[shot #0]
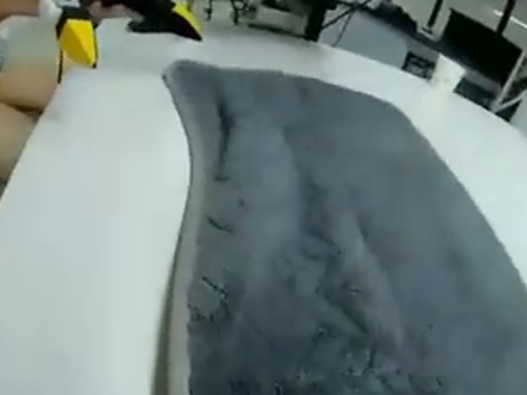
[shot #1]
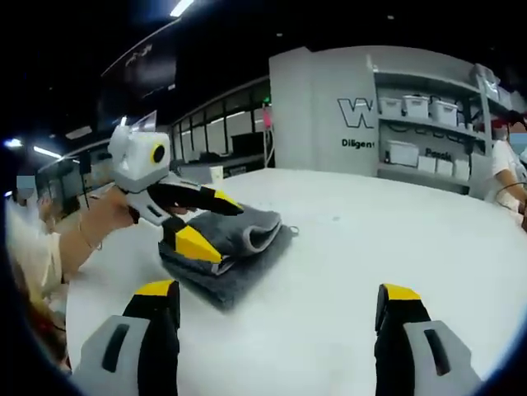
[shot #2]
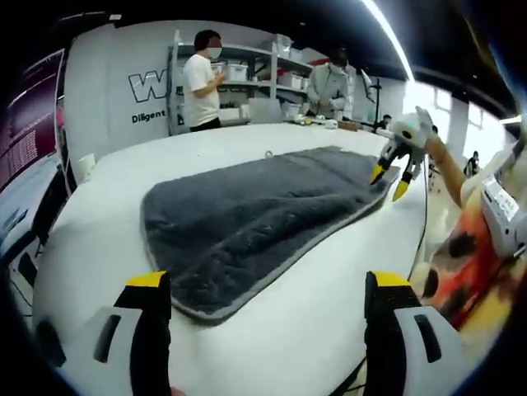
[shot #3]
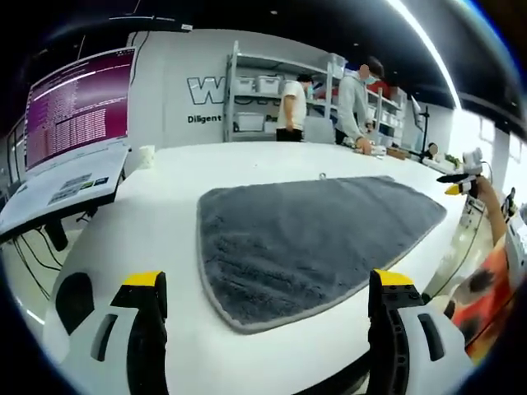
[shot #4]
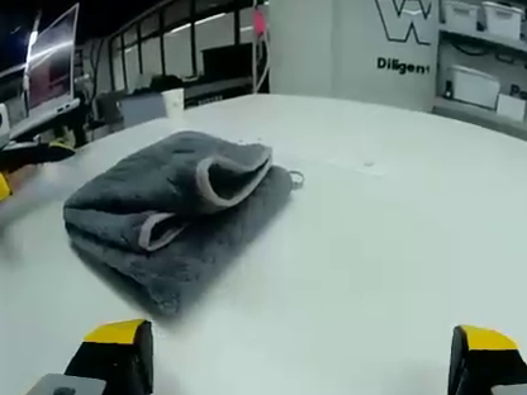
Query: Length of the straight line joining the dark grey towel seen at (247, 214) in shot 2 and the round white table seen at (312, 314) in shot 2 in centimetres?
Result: 13.9
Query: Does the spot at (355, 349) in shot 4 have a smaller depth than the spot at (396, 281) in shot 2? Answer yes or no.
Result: No
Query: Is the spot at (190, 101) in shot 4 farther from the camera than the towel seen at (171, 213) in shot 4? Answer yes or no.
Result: Yes
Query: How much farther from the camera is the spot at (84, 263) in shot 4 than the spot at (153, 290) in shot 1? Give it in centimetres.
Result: 12.7
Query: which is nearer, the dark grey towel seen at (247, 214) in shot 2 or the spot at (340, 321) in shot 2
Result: spot at (340, 321) in shot 2
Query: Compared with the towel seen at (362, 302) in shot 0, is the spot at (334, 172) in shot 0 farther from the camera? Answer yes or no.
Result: Yes
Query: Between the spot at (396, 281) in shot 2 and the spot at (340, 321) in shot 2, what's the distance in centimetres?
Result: 8.4
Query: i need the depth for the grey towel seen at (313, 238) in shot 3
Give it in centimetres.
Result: 25.9
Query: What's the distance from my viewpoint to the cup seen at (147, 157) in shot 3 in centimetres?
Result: 54.1
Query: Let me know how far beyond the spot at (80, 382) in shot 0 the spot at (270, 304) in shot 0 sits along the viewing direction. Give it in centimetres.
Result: 5.7
